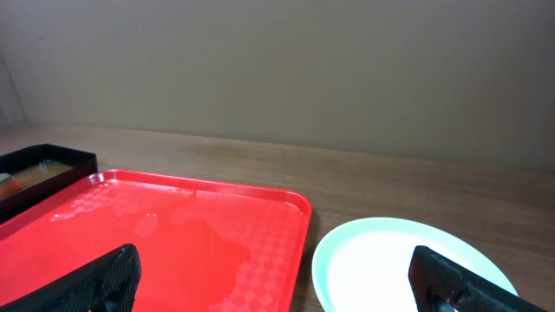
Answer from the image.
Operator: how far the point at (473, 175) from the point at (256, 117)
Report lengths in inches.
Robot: 17.7
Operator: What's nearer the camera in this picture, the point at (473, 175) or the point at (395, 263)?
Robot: point at (395, 263)
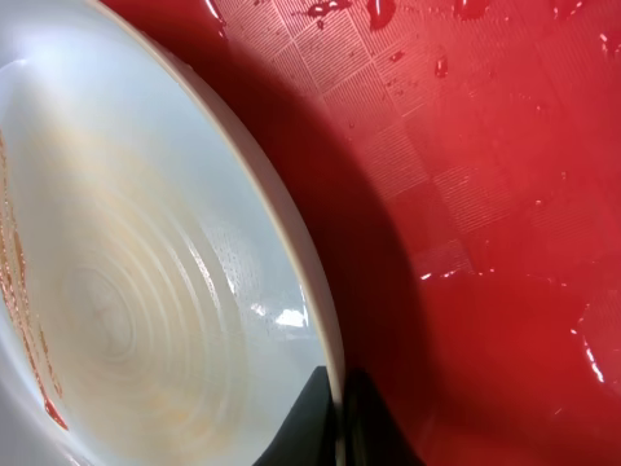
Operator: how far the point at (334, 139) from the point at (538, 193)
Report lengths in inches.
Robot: 1.6
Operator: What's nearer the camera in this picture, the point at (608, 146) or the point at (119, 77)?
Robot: point at (608, 146)
